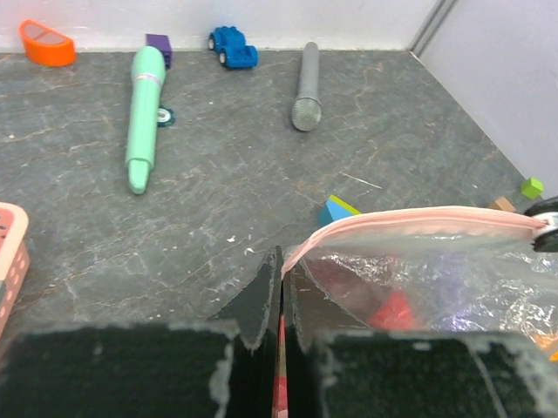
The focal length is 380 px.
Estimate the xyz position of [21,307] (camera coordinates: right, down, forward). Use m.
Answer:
(-0.230, 0.088, 0.339)

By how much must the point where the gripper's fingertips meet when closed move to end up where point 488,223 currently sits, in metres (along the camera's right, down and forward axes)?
(0.087, -0.013, 0.008)

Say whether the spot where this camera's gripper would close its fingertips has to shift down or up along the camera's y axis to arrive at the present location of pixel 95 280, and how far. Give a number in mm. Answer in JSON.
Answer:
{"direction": "down", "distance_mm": 51}

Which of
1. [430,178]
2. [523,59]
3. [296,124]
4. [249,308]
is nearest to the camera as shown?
[249,308]

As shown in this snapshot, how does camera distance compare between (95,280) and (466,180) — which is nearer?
(95,280)

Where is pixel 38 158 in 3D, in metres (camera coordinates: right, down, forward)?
(-0.270, -0.057, 0.428)

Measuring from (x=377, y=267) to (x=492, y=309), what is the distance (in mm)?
70

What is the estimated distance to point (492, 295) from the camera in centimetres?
18.2

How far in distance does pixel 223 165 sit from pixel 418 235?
37.8 centimetres

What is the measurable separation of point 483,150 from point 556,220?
0.625 metres

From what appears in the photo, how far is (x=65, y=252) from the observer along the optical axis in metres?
0.378

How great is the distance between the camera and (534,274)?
0.181 metres

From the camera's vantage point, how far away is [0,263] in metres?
0.278

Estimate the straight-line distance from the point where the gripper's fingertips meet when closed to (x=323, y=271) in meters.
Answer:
0.018

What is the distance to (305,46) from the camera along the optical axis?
0.694 meters

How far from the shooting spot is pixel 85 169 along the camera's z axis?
17.25 inches

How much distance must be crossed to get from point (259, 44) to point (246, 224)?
392 mm

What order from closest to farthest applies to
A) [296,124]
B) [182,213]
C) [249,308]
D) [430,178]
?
[249,308]
[182,213]
[296,124]
[430,178]

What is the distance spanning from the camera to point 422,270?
16.7cm

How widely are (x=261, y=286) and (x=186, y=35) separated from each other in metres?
0.622

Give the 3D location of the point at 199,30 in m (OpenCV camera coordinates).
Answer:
(-0.132, -0.297, 0.627)

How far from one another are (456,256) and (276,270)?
0.318 feet

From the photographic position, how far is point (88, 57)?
0.542m

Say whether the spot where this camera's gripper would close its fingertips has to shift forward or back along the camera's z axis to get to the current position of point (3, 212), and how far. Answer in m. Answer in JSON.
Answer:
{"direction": "forward", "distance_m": 0.154}

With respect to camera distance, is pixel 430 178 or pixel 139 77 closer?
pixel 139 77

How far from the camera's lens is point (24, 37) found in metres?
0.486
